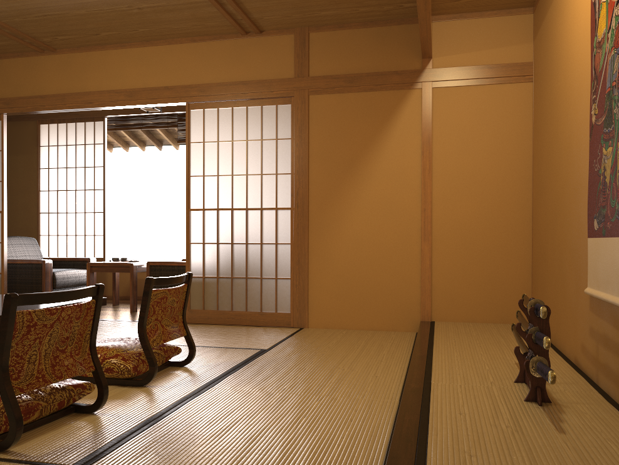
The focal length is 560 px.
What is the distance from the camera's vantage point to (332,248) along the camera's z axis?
4584 mm

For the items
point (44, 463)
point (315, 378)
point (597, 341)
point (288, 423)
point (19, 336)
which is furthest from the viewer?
point (315, 378)

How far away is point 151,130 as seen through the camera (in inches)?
326

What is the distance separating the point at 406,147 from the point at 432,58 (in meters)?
0.73

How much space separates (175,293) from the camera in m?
2.99

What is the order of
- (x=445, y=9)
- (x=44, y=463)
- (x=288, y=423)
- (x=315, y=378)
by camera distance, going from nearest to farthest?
(x=44, y=463), (x=288, y=423), (x=315, y=378), (x=445, y=9)

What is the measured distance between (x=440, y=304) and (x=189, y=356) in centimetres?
212

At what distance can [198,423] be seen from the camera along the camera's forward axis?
219cm

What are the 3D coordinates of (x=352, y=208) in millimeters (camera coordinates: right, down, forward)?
(351, -199, 4552)

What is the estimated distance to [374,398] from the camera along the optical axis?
2559mm

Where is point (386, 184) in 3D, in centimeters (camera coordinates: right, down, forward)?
(62, -38, 449)

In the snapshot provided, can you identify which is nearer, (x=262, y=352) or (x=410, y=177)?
(x=262, y=352)

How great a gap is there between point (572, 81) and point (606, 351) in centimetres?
147

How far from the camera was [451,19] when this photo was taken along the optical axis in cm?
439

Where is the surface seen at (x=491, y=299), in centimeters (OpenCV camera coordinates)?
(141, 51, 429)

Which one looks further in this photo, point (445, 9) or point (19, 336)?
point (445, 9)

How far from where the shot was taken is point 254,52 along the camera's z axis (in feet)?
15.6

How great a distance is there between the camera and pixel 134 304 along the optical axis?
562 centimetres

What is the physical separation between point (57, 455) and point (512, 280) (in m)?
3.42

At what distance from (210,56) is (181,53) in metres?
0.28

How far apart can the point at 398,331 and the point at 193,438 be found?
2.69 metres

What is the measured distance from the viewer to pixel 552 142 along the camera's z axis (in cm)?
349

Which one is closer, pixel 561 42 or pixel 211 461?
pixel 211 461
